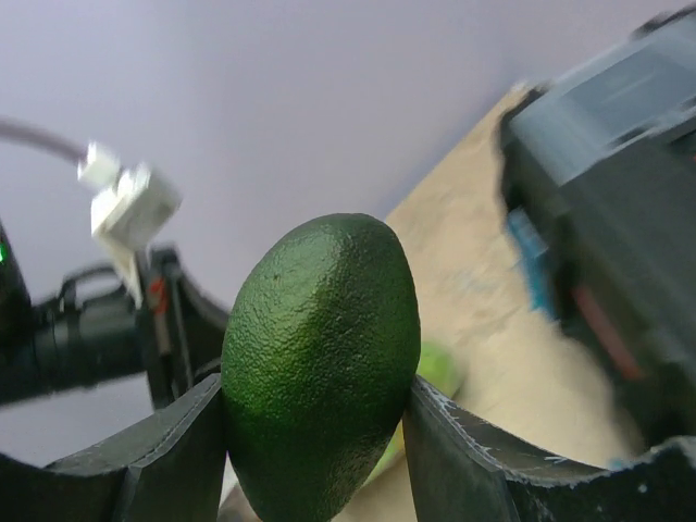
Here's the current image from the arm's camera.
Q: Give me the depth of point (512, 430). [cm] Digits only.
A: 44.4
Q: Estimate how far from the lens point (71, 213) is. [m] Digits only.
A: 0.576
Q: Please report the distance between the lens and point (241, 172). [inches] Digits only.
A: 26.2
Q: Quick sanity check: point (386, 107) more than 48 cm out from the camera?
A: Yep
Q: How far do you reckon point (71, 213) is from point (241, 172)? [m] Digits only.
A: 0.228
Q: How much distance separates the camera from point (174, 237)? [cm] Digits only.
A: 65.1
